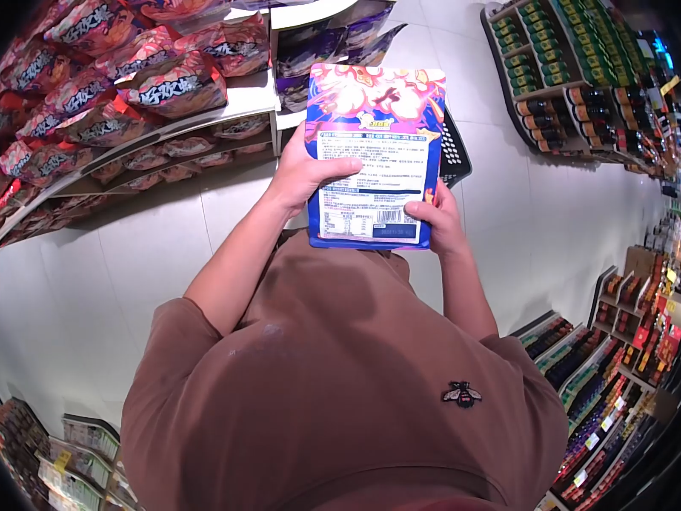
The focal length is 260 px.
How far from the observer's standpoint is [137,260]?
1189 mm

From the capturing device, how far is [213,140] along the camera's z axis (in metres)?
0.706

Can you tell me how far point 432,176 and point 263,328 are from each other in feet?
0.895

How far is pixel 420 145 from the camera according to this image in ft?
0.970

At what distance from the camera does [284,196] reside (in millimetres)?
302

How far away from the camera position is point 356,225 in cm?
35.8

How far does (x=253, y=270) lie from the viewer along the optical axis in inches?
13.48

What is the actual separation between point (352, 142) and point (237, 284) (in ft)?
0.778

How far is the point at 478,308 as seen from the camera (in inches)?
15.05

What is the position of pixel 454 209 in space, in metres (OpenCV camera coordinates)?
(0.169, -0.069, 0.360)

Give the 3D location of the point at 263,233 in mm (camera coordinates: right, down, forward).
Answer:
(-97, -28, 320)

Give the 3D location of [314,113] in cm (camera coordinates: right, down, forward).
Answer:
(-3.4, -18.1, 30.0)

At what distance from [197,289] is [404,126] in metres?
0.342

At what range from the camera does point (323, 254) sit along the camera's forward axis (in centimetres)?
36.9

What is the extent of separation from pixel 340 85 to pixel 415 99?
0.328 feet

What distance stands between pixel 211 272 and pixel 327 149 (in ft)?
0.724

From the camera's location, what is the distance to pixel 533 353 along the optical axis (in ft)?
6.836
